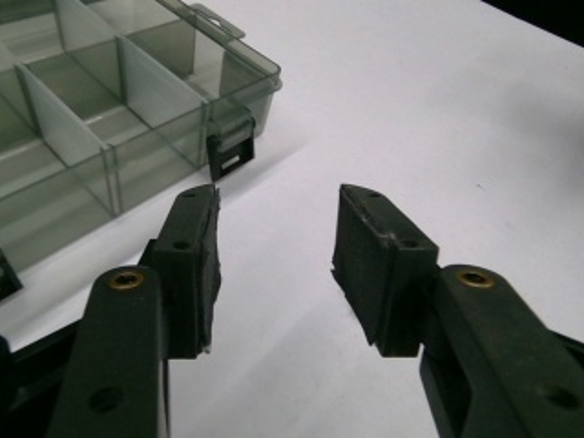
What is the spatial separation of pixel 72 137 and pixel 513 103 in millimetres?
309

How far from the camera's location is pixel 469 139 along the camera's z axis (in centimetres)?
27.1

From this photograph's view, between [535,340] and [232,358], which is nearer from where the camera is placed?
[535,340]

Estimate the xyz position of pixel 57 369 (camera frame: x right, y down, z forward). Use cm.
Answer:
(-3.9, 2.5, 6.2)

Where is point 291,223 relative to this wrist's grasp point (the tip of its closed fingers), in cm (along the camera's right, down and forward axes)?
(0.0, 0.0, 7.8)

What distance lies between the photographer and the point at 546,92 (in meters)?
0.340

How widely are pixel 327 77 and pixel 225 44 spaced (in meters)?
0.091

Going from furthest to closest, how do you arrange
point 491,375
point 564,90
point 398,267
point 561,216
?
point 564,90 > point 561,216 > point 398,267 > point 491,375

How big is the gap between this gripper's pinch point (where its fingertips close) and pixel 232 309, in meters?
0.060

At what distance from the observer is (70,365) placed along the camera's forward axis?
0.175ft

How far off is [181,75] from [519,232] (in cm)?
21.0

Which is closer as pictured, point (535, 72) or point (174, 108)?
point (174, 108)

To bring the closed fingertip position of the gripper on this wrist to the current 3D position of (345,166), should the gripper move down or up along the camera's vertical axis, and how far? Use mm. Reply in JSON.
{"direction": "up", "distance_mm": 31}

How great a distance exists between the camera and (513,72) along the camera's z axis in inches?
13.75

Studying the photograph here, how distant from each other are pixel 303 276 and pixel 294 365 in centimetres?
3.9

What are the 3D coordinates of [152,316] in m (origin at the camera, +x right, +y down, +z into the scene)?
(-0.023, 0.016, 0.063)

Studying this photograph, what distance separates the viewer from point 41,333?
0.428ft

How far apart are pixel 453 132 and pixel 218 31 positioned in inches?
6.45

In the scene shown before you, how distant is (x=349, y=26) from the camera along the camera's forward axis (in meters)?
0.333

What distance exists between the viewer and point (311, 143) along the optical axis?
23.0cm

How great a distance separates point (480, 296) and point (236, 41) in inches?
7.18

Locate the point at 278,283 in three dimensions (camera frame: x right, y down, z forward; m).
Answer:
(-0.006, 0.027, 0.168)

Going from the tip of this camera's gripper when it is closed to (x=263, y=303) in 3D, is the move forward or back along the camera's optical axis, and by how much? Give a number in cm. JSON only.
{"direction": "forward", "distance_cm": 4.9}

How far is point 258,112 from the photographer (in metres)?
0.198

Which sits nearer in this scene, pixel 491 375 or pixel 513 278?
pixel 491 375

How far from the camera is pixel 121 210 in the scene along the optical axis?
0.166 metres

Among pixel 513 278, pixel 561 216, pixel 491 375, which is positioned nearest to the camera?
pixel 491 375
